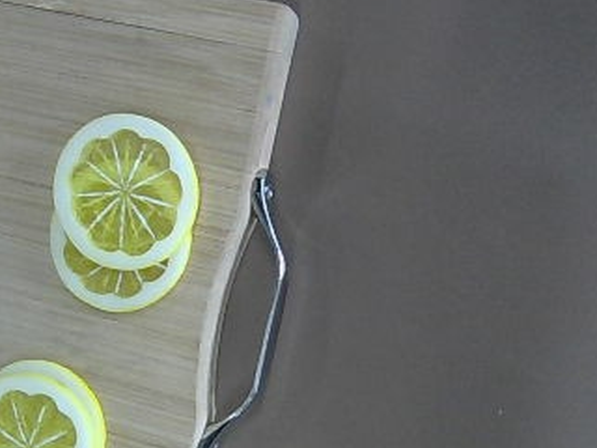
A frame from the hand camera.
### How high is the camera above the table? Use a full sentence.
The camera is 32.8 cm above the table.

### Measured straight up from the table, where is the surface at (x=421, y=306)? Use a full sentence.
Measured up from the table, the surface at (x=421, y=306) is at 0.0 cm.

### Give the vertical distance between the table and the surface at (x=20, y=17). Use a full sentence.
Measured up from the table, the surface at (x=20, y=17) is at 1.5 cm.

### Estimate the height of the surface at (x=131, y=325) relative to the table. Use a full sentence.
The surface at (x=131, y=325) is 1.6 cm above the table.

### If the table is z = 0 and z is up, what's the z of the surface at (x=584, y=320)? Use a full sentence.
The surface at (x=584, y=320) is 0.0 cm above the table.

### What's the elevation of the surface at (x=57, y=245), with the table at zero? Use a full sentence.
Measured up from the table, the surface at (x=57, y=245) is at 2.0 cm.

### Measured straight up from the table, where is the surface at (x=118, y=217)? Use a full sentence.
Relative to the table, the height of the surface at (x=118, y=217) is 2.3 cm.

